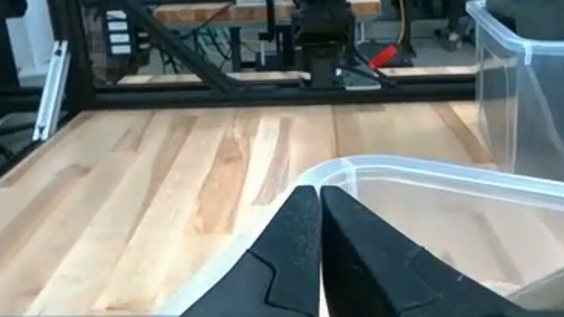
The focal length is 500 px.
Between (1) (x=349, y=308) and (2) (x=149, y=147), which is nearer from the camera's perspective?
(1) (x=349, y=308)

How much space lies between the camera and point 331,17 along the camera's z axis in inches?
26.88

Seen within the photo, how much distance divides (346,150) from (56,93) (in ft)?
1.35

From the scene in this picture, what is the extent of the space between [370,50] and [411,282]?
80.1 centimetres

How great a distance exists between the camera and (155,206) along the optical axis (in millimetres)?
489

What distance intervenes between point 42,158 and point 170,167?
0.17 metres

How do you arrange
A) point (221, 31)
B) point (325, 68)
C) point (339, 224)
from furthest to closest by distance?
point (221, 31) → point (325, 68) → point (339, 224)

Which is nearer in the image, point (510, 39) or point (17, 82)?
point (510, 39)

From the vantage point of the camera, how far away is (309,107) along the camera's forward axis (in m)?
0.72

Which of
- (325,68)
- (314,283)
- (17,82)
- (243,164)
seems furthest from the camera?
(17,82)

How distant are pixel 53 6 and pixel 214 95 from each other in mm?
257

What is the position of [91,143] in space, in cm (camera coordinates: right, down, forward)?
(-24.4, -2.0, 64.5)

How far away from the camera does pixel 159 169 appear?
1.851 feet

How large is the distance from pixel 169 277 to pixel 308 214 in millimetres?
327

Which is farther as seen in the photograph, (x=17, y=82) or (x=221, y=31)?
(x=221, y=31)

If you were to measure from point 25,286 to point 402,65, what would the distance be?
64.2 centimetres

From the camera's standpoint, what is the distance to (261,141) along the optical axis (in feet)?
2.05

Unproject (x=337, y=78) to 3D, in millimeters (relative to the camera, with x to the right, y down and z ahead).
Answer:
(82, -120, 747)

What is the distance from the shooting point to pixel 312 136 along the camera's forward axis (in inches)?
24.68

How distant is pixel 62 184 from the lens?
0.54m

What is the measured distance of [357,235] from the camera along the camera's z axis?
8.1 cm

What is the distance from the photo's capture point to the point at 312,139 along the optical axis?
61.7 cm

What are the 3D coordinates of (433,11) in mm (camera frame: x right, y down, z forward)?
(1437, -1397, 4720)
